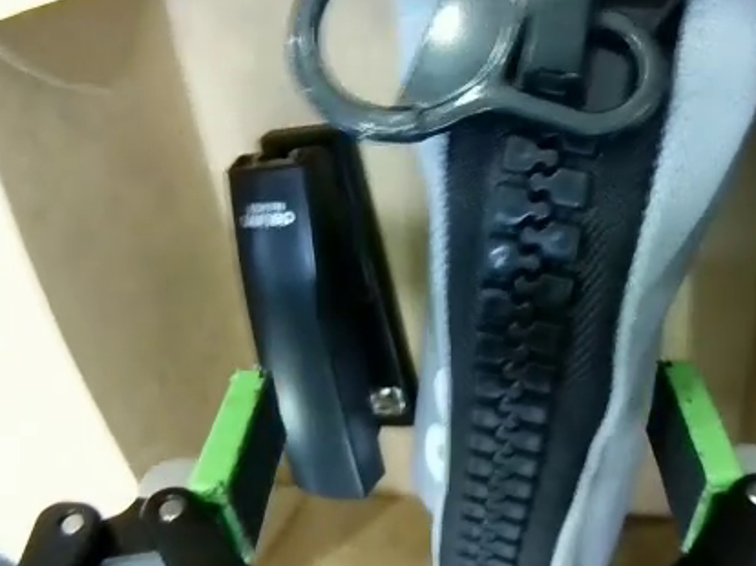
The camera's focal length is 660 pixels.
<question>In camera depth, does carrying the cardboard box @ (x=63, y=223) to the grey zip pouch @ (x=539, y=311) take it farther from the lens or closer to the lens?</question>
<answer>closer</answer>
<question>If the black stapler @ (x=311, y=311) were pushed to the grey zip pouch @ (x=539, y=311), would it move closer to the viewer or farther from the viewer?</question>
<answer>closer</answer>
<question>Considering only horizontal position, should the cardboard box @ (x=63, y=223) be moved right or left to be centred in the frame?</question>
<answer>right</answer>
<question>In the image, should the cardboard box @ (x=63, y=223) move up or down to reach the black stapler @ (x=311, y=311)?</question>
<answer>down</answer>
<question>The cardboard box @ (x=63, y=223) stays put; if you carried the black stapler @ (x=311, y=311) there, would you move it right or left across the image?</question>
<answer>left</answer>
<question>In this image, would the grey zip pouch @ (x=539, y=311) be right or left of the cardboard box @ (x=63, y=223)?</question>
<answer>right</answer>
